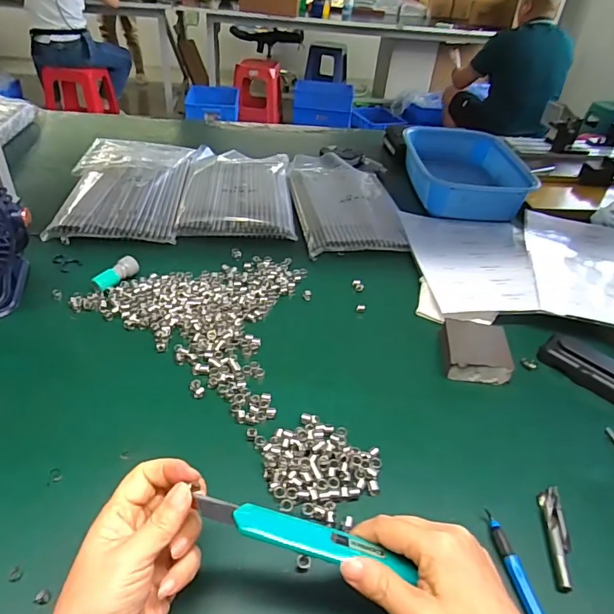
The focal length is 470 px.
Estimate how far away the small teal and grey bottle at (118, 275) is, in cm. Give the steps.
Edge pixels: (97, 288), (136, 260)
Actual span across the line of sight ≈ 6.1 cm
Span in the image = √((136 - 97)² + (288 - 260)²) = 48 px
Depth = focal length × actual span / span in the image = 470 × 6.1 / 48 = 59.7 cm
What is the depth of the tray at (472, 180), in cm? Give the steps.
Edge pixels: (407, 171), (539, 180)
Actual span across the line of sight ≈ 26.0 cm
Span in the image = √((539 - 407)² + (180 - 171)²) = 132 px
Depth = focal length × actual span / span in the image = 470 × 26.0 / 132 = 92.6 cm
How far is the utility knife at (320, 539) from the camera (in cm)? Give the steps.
Edge pixels: (194, 503), (417, 573)
Actual span across the line of sight ≈ 14.4 cm
Span in the image = √((417 - 194)² + (573 - 503)²) = 234 px
Depth = focal length × actual span / span in the image = 470 × 14.4 / 234 = 28.9 cm
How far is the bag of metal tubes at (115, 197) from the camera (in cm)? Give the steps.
Edge pixels: (41, 239), (210, 149)
Actual span across the line of sight ≈ 32.2 cm
Span in the image = √((210 - 41)² + (239 - 149)²) = 191 px
Depth = focal length × actual span / span in the image = 470 × 32.2 / 191 = 79.2 cm
